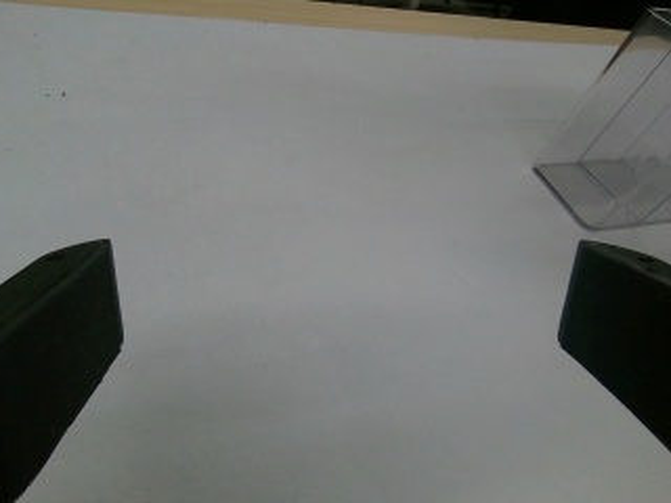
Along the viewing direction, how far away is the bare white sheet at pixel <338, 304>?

Approx. 209 mm.

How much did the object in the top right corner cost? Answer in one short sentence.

The photo doesn't show its price, so I can't tell.

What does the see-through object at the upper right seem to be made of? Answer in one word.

Plastic

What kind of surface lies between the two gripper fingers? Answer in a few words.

A flat, pale white-grey surface

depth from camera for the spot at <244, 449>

Approx. 160 mm.

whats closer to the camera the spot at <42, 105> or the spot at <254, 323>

The spot at <254, 323>.

